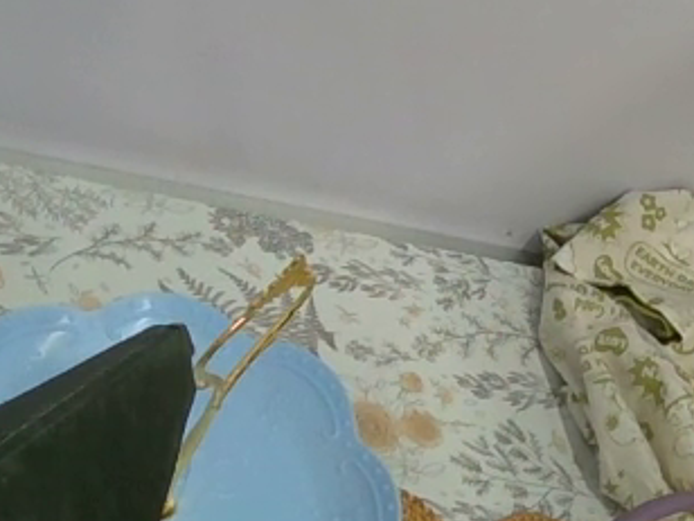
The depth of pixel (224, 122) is 0.709 metres.
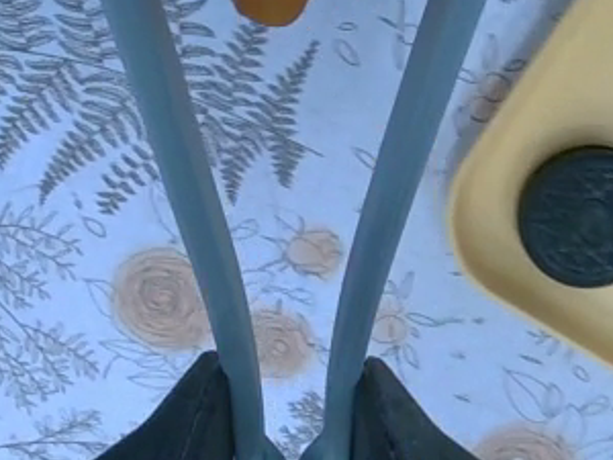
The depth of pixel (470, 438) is 0.328 metres.
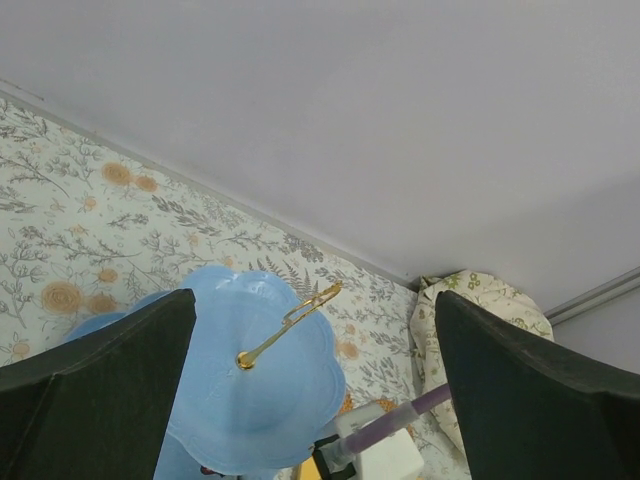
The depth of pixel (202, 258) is 0.599 metres.
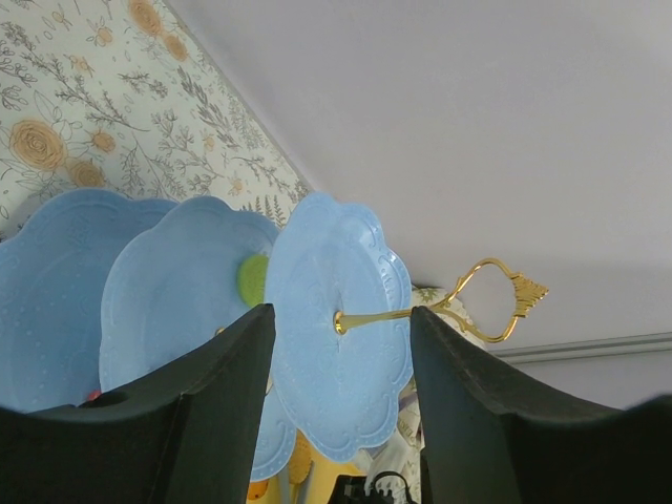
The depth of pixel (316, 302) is 0.262 metres.
